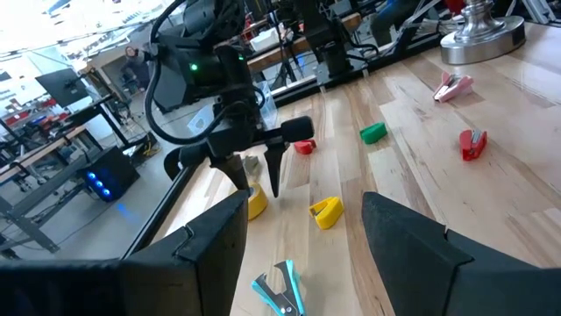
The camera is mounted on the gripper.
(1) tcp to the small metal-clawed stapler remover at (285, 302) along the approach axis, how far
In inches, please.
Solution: I'd say 3.9 inches.
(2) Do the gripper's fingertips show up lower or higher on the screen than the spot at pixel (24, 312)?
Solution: The gripper's fingertips are higher in the camera image.
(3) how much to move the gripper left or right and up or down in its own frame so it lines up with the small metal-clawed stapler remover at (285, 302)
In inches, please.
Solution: Move the gripper 0.3 inches to the left and 5.9 inches down.
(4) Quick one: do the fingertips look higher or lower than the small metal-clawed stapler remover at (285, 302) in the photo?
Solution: The fingertips are higher in the photo.
